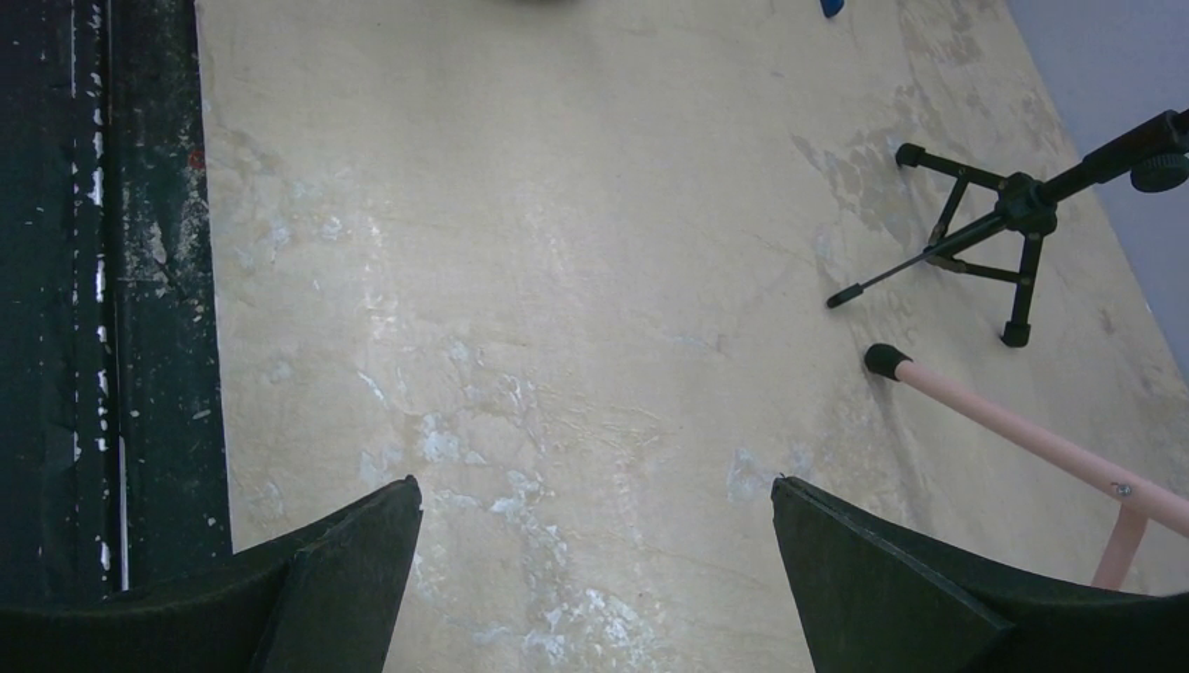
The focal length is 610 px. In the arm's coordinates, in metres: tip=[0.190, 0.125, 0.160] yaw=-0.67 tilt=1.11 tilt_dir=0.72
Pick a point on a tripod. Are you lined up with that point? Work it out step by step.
Tripod: at (1146, 153)
Spot straight below the gripper: (484, 529)
Offset right in the image ≈ 0.294 m
Offset up in the image ≈ 0.173 m
Image right, in the arm's axes = (cos(yaw), sin(yaw)) = (cos(-0.67), sin(-0.67)) = (0.784, -0.621)
Image up, in the arm's axes = (-sin(yaw), cos(yaw)) = (0.621, 0.784)
Move = offset right * image right + offset up * image up = 0.294 * (0.784, -0.621) + 0.173 * (0.621, 0.784) = (0.338, -0.047) m
New position = tip + move = (0.190, 0.125) + (0.338, -0.047) = (0.528, 0.078) m
Length of the move = sqrt(0.338^2 + (-0.047)^2) = 0.341 m
Lined up (within 0.02 m)? 0.341 >= 0.02, so no
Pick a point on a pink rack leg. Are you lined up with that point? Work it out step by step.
Pink rack leg: at (1133, 522)
Spot straight below the gripper: (484, 529)
Offset right in the image ≈ 0.261 m
Offset up in the image ≈ -0.002 m
Image right, in the arm's axes = (cos(yaw), sin(yaw)) = (cos(-0.67), sin(-0.67)) = (0.784, -0.621)
Image up, in the arm's axes = (-sin(yaw), cos(yaw)) = (0.621, 0.784)
Move = offset right * image right + offset up * image up = 0.261 * (0.784, -0.621) + (-0.002) * (0.621, 0.784) = (0.203, -0.164) m
New position = tip + move = (0.190, 0.125) + (0.203, -0.164) = (0.393, -0.039) m
Length of the move = sqrt(0.203^2 + (-0.164)^2) = 0.261 m
Lined up (within 0.02 m)? 0.261 >= 0.02, so no
